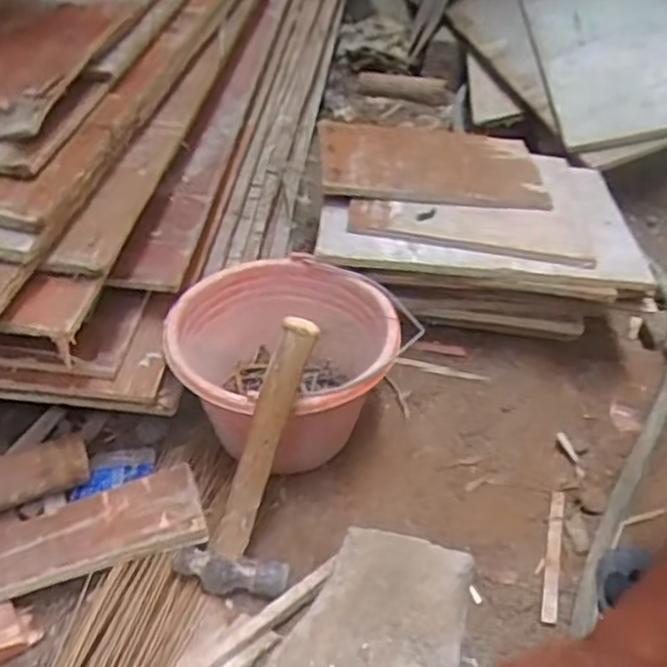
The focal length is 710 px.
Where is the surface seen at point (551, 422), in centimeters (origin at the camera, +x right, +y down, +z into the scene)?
(29.3, 12.0, 95.6)

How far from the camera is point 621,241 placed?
0.962 metres

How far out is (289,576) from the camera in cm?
73.6

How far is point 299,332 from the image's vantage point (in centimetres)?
63.0

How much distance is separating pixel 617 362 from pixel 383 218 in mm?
425

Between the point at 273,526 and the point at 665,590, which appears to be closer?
the point at 665,590

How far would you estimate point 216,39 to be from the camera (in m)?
1.058

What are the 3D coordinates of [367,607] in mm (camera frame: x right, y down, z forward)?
(29, 238, 616)

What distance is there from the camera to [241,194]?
1.070 meters

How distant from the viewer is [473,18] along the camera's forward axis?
5.762ft

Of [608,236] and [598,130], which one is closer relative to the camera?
[608,236]

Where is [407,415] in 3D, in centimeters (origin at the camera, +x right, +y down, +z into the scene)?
(9.4, 10.4, 90.8)

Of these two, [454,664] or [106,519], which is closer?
[454,664]

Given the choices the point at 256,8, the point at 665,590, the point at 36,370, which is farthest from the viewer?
the point at 256,8

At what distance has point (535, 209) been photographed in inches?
38.39

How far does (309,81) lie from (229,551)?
113.1cm

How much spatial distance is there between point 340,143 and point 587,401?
0.508 metres

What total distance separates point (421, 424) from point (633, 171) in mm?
689

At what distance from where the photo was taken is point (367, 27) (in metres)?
2.052

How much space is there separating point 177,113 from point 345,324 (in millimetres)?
351

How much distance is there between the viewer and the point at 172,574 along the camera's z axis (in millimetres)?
716

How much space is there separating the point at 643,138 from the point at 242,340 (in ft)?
2.672

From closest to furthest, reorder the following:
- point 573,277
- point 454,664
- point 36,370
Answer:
point 454,664
point 36,370
point 573,277
